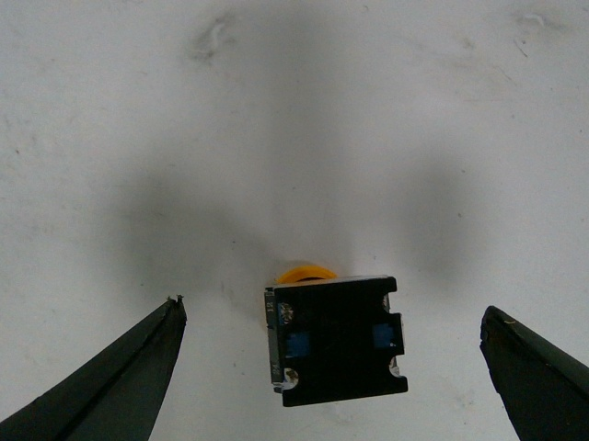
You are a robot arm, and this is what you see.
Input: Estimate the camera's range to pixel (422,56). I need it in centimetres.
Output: About 18.2 centimetres
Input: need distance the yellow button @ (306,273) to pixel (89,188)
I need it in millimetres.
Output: About 102 millimetres
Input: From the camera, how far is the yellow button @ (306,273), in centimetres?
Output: About 16.1 centimetres
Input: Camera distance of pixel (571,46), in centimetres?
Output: About 19.1 centimetres
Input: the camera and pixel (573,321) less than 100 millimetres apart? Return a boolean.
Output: False
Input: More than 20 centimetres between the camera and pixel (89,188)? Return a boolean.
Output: False
